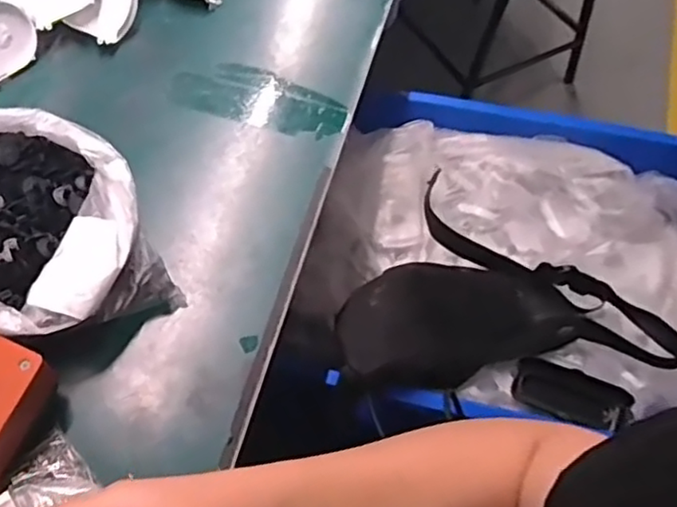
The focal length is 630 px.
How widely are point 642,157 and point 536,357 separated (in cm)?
30.4

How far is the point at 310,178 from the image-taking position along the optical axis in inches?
22.22

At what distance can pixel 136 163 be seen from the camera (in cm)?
54.9

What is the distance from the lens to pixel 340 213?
2.486 feet

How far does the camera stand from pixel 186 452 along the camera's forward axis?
43.7 centimetres

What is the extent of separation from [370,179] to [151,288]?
0.370 metres

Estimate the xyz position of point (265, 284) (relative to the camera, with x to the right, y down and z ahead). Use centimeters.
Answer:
(-6.2, 2.6, 50.8)

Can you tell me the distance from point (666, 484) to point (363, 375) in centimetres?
33.5

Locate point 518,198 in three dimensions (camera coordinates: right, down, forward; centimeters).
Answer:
(20.6, -6.4, 82.7)

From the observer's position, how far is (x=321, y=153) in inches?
22.84

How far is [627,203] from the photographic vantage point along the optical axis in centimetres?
84.7

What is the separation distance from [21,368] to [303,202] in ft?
0.893

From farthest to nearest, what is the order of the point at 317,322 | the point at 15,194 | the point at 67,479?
the point at 317,322 > the point at 15,194 > the point at 67,479

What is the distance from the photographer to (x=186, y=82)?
60.4 cm

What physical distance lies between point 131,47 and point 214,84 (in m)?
0.098

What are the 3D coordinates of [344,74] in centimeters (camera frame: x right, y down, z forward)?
(0.0, -17.3, 63.3)

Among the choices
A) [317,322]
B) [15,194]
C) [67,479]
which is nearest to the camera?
[67,479]

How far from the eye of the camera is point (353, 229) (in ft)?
2.486

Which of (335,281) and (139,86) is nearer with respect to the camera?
(139,86)

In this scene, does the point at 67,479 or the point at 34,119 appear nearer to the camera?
the point at 67,479

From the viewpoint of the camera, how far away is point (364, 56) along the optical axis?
2.130 feet

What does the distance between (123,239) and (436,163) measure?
0.495 meters
